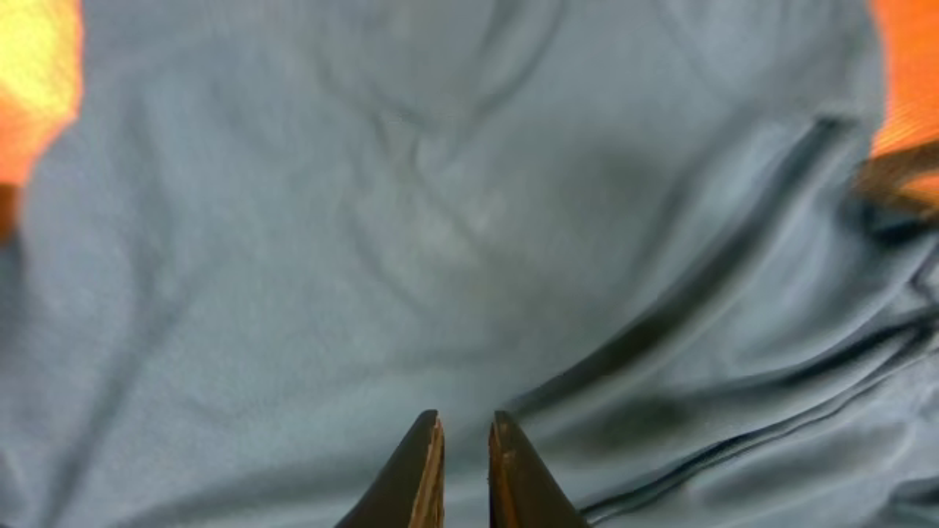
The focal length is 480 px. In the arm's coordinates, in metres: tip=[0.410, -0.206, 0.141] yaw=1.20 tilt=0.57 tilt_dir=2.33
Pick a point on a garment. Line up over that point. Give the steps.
Garment: at (376, 198)
Going straight down, the gripper lands at: (388, 346)
Error right in the image ≈ -0.007 m
Error up in the image ≈ 0.074 m
Image right, in the arm's axes = (cos(yaw), sin(yaw)) = (cos(1.20), sin(1.20)) = (0.362, 0.932)
Image up, in the arm's axes = (-sin(yaw), cos(yaw)) = (-0.932, 0.362)
Move = error right × image right + error up × image up = -0.007 × (0.362, 0.932) + 0.074 × (-0.932, 0.362) = (-0.072, 0.020) m
Goal = tip + move = (0.410, -0.206) + (-0.072, 0.020) = (0.338, -0.186) m
Length of the move = √((-0.072)² + 0.020²) = 0.075 m
Lined up already (within 0.02 m)? 0.075 ≥ 0.02, so no
